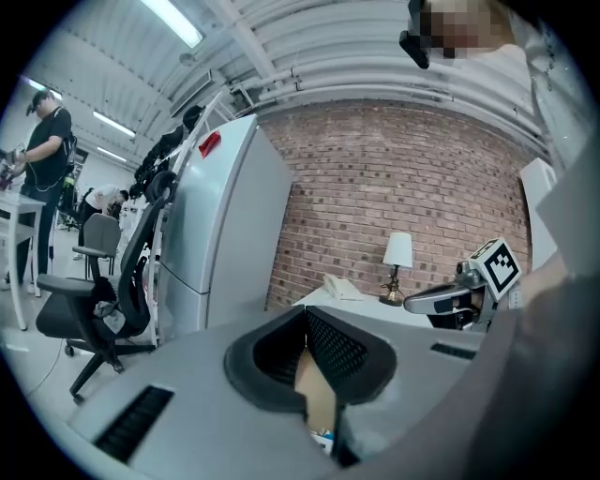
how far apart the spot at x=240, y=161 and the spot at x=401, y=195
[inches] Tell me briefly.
38.2 in or so.
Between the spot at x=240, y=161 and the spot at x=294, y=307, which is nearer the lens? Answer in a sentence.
Pretty sure it's the spot at x=294, y=307.
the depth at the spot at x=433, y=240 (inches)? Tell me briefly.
27.4 in, roughly.
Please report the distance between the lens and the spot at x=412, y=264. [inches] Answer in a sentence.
Its depth is about 28.5 in.
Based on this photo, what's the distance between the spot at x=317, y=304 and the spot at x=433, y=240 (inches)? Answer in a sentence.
It comes to 32.4 in.
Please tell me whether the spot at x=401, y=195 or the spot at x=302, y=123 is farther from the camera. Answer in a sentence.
My answer is the spot at x=302, y=123.
